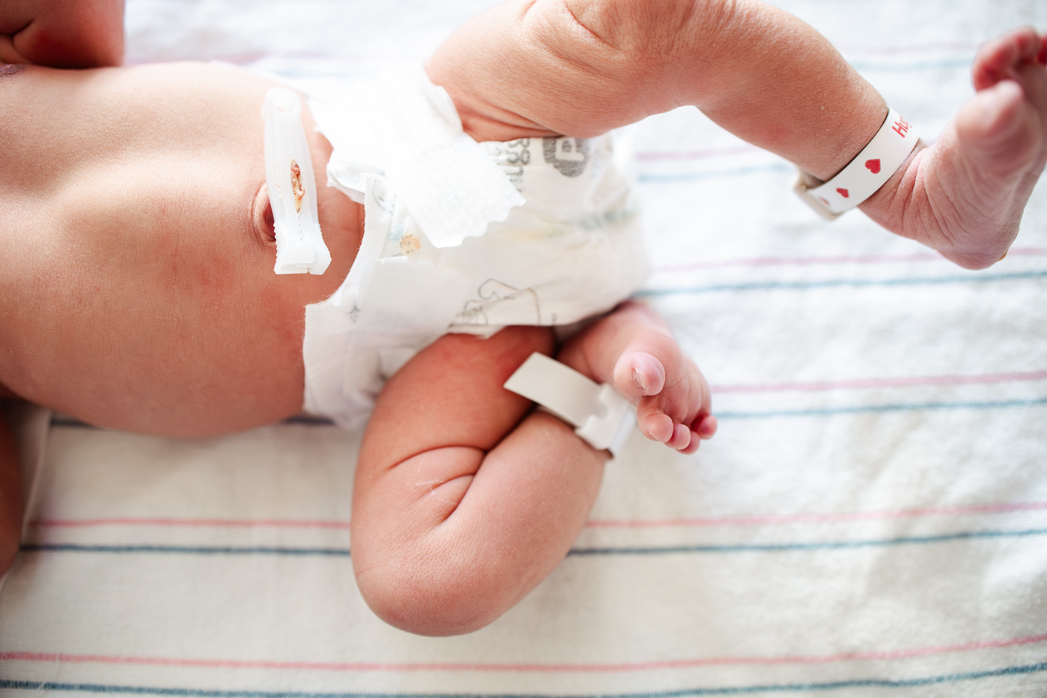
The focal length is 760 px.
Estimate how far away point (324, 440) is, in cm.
28.9
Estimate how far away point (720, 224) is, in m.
0.302
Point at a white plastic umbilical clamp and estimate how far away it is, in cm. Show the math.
Position in the image: (291, 187)
Edge pixels: (276, 87), (303, 273)
Apparent size = sqrt((303 - 276)**2 + (273 - 87)**2) = 188 px
True size ~ 5.4 cm
Distance from the camera = focal length * true size / apparent size = 760 * 5.4 / 188 = 21.8 cm
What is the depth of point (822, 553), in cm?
26.7
